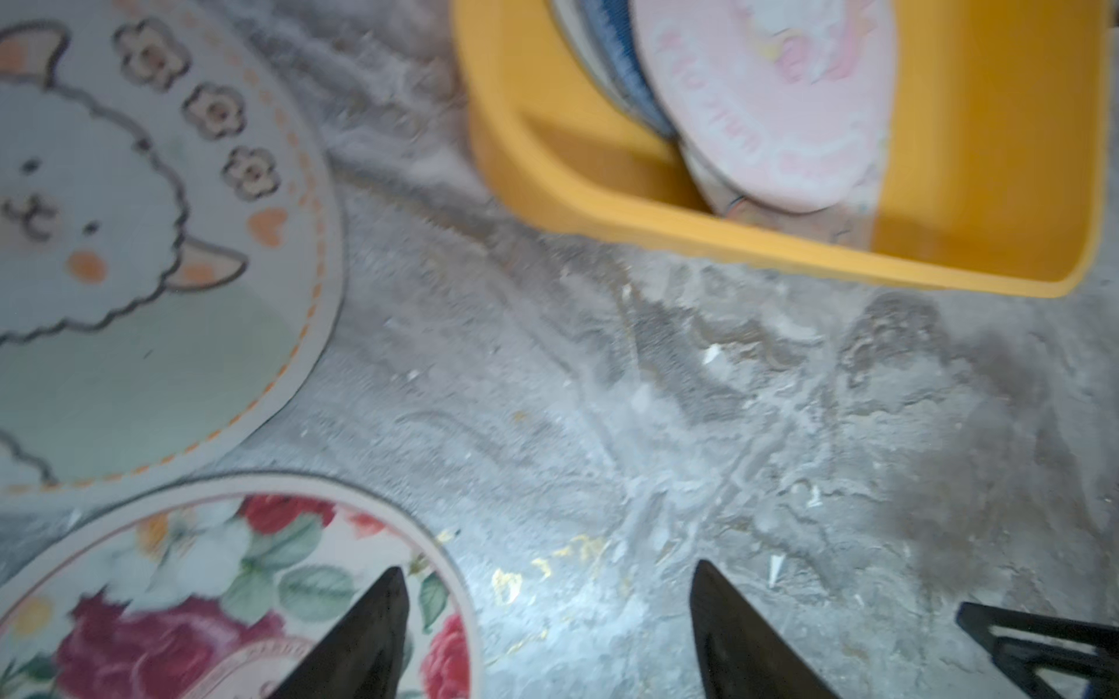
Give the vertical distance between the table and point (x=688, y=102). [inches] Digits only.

1

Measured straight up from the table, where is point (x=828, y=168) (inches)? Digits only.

1

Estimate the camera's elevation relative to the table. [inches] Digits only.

7

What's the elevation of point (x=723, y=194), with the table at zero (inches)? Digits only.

1

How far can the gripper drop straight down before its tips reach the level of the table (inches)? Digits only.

3

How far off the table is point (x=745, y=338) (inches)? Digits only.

0

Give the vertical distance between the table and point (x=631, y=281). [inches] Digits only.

0

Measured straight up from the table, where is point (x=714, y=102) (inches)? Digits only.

1

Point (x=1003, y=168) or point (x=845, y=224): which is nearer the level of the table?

point (x=845, y=224)

